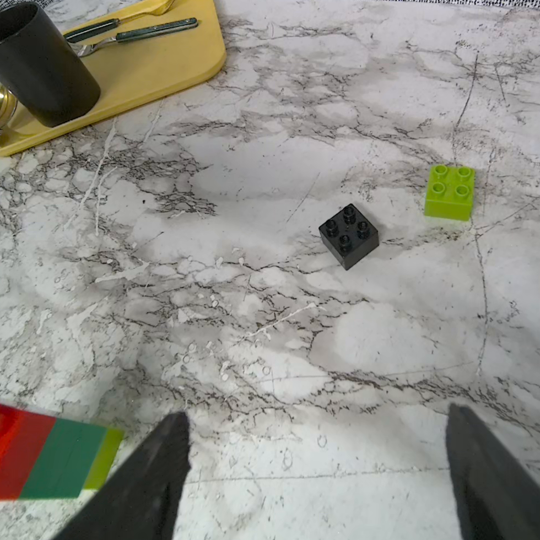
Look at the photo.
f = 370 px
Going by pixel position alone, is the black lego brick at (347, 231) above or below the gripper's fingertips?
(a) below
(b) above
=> b
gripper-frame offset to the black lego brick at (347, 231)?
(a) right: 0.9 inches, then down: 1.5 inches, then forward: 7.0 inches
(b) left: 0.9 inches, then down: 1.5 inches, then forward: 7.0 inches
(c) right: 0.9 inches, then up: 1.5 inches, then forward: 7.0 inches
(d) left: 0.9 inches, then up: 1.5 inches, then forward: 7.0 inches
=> a
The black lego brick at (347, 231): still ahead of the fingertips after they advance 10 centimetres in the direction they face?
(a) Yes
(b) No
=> a
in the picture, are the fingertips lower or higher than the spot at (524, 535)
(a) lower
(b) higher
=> b
